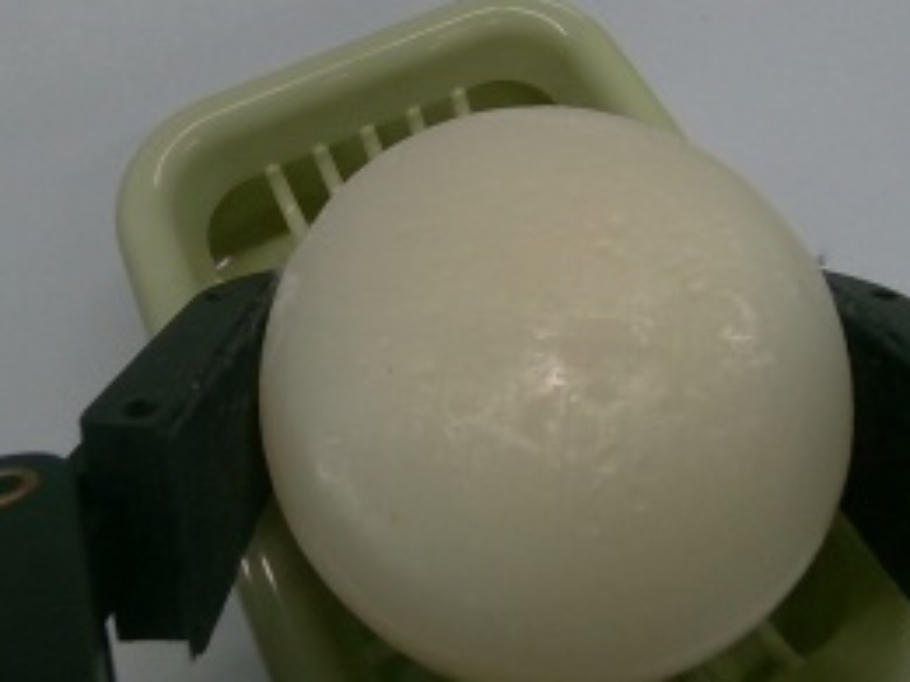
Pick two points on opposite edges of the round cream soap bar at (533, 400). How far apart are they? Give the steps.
Real size ≈ 5.6 cm
Edge pixels: (264, 400), (848, 400)
Size in pixels = 848 - 264 = 584 px
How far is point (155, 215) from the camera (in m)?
0.11
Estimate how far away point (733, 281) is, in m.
0.07
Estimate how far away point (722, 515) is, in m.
0.07
